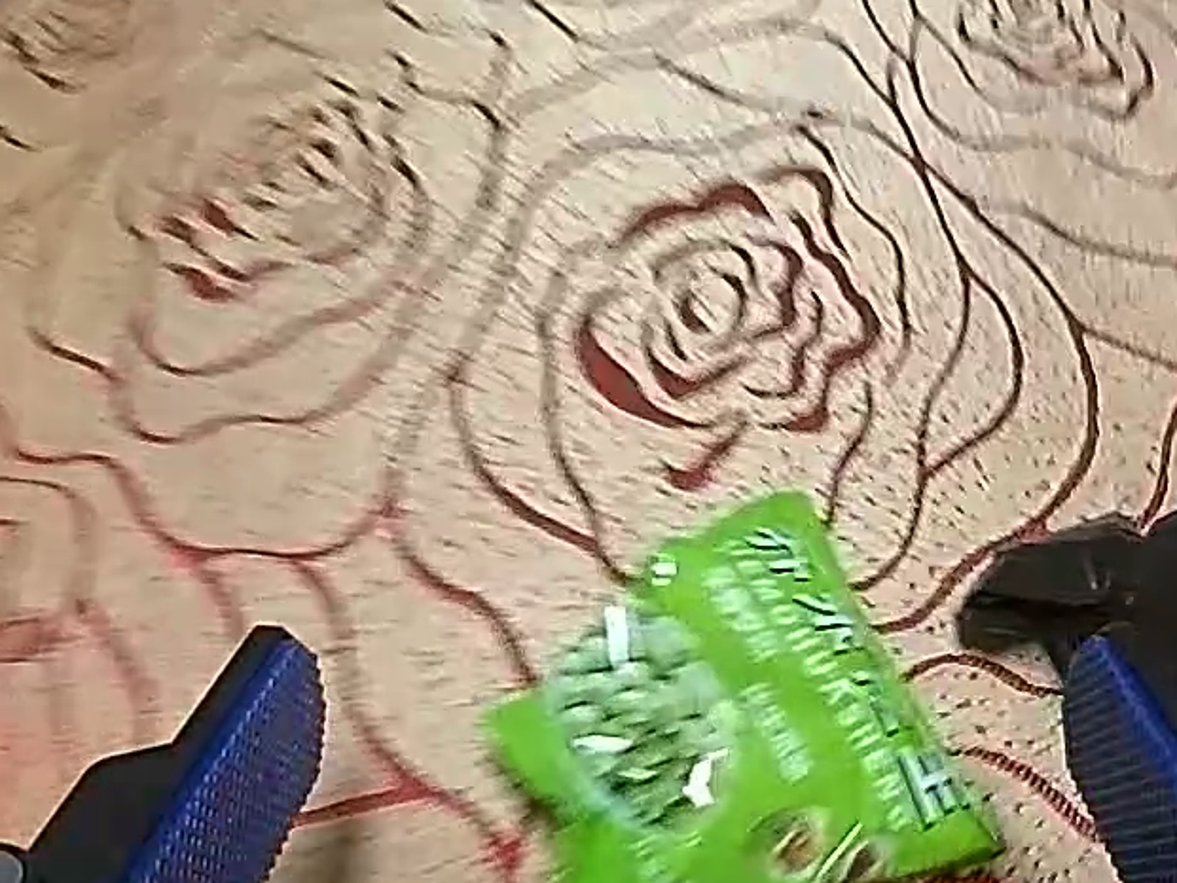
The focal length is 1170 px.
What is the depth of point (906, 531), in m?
0.182
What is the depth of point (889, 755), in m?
0.135
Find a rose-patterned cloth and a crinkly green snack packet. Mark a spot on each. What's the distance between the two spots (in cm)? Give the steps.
Rose-patterned cloth: at (376, 239), depth ≈ 22.6 cm
Crinkly green snack packet: at (734, 751), depth ≈ 13.7 cm
Gap in the image plane ≈ 9.8 cm
Depth gap = 22.6 - 13.7 = 8.9 cm
Total distance = sqrt(gap in the image plane^2 + depth gap^2) = sqrt(9.8^2 + 8.9^2) = 13.2 cm
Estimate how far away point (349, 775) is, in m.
0.151
